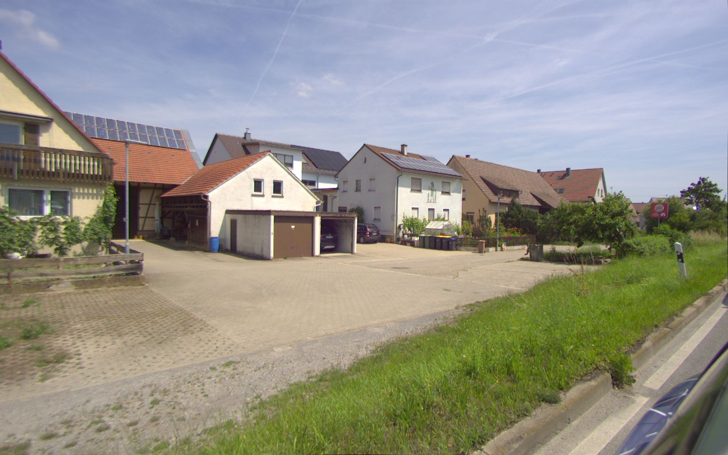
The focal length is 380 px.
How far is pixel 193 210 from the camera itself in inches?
1003

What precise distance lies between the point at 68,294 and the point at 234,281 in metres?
4.37

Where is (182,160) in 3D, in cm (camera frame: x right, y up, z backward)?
(-1629, 551, -3464)

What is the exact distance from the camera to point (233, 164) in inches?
1076

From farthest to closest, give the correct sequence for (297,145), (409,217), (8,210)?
1. (297,145)
2. (409,217)
3. (8,210)

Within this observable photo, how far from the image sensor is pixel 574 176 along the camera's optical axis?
235 feet

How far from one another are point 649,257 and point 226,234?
2274 centimetres

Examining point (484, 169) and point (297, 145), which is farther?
point (484, 169)

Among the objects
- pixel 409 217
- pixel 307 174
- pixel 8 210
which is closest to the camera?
pixel 8 210

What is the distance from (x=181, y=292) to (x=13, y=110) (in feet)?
43.7

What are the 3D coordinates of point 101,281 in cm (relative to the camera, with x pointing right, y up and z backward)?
(-729, -158, -1067)

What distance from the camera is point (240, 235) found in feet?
73.3

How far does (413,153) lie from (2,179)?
34431 mm

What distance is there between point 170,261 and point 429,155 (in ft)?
105

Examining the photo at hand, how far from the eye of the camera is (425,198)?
122ft

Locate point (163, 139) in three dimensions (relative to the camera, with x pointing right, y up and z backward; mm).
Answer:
(-18696, 7746, -36084)

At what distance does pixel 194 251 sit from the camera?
77.1ft

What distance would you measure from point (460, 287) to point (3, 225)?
1647 cm

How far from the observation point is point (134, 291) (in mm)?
10179

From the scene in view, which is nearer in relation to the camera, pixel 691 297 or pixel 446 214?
pixel 691 297

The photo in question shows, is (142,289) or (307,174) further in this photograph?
(307,174)

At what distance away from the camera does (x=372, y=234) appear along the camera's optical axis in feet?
110

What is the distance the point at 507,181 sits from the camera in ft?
167
